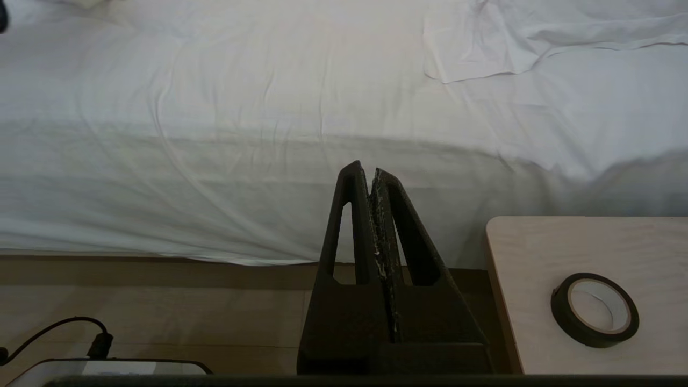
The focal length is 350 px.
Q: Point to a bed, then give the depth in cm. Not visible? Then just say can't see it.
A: (x=215, y=177), 39.0 cm
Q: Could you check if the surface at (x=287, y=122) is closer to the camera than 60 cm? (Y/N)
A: Y
